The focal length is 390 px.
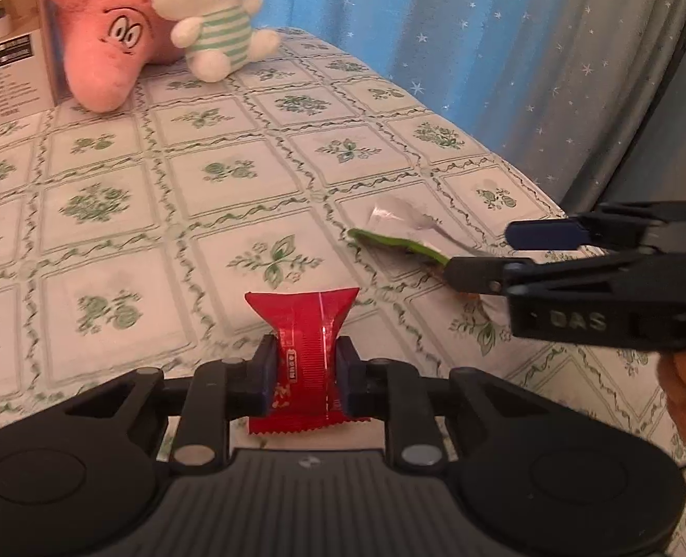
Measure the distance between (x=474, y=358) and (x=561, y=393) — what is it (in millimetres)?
66

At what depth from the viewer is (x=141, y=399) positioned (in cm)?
7.5

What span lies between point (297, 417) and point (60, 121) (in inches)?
13.87

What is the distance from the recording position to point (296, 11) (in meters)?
0.556

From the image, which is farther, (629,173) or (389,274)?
(629,173)

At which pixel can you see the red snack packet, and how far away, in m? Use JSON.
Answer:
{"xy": [306, 363], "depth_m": 0.140}

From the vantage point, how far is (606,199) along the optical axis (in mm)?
1013

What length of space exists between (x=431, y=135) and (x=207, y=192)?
222mm

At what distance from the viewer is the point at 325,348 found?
14.2 cm

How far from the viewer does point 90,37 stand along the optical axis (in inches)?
10.44

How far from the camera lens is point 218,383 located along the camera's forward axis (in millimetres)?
86

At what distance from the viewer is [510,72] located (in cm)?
80.0

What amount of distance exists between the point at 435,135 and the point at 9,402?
39.7 centimetres

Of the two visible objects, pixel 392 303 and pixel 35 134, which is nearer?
pixel 392 303

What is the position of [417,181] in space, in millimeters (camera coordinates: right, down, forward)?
(61, -77, 303)

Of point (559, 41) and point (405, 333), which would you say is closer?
point (405, 333)

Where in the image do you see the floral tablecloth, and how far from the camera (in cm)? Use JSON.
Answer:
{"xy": [111, 212], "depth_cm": 22.3}

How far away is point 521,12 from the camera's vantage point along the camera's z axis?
0.660 metres

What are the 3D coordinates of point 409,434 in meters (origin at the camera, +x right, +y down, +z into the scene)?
(0.013, 0.030, 0.070)
